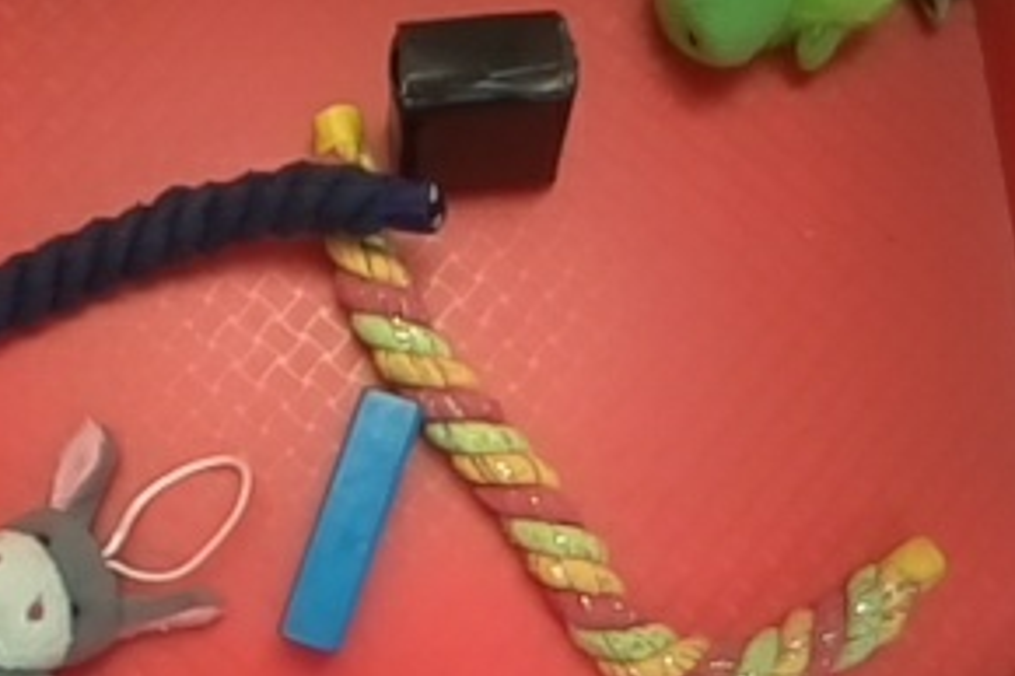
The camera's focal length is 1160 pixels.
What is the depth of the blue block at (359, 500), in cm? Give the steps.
True size ≈ 6.3 cm
Endpoints: (308, 646), (397, 396)
Size in pixels = √((397 - 308)² + (646 - 396)²) = 265 px
Depth = focal length × true size / size in pixels = 1160 × 6.3 / 265 = 27.6 cm
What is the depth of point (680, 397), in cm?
29.9
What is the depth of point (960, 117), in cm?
30.6
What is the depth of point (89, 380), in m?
0.296
